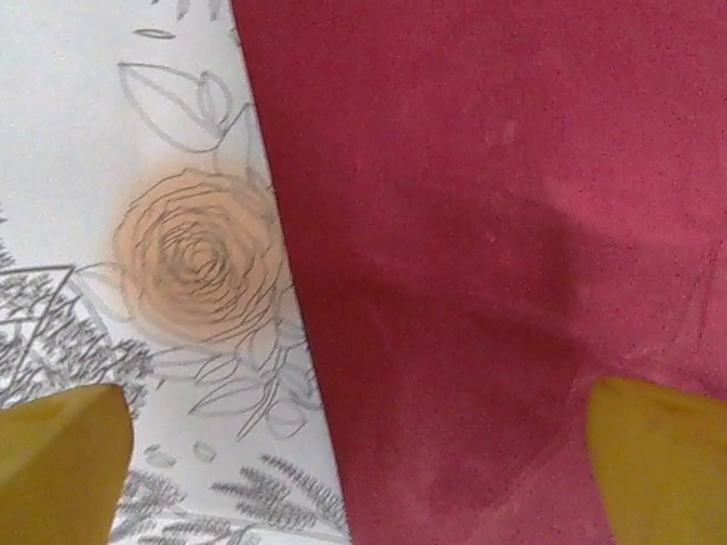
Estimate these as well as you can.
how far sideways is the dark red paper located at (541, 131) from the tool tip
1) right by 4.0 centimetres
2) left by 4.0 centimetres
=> 1
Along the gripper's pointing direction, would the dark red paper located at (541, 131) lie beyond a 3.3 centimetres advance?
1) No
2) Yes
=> 2
